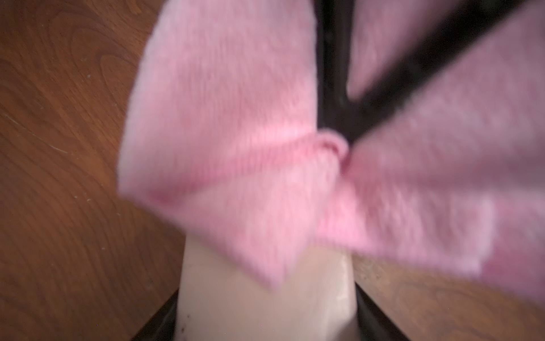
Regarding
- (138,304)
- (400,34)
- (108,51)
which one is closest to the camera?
(400,34)

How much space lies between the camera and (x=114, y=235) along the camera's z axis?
11.0cm

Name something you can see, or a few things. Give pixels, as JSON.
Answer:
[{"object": "cream eyeglass case", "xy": [265, 298]}, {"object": "pink cloth", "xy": [236, 141]}]

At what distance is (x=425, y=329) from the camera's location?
0.096 m

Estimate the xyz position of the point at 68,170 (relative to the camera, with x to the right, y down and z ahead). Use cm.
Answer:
(-12.8, -0.1, 12.1)

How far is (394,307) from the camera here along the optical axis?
0.098 m

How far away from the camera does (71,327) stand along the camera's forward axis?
98 mm

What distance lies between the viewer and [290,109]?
65 mm

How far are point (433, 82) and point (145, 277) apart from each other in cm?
14.5

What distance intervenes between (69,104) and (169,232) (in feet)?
0.380

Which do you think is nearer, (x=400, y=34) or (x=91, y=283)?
(x=400, y=34)

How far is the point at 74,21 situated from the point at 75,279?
18.4 centimetres

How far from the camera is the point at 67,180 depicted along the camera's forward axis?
4.68 inches

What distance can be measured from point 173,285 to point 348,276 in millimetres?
89

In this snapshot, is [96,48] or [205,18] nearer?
[205,18]

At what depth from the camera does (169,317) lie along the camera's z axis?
67 millimetres

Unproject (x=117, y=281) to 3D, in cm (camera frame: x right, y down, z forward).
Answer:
(-8.3, 5.6, 10.3)

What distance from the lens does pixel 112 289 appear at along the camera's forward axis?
0.102 m
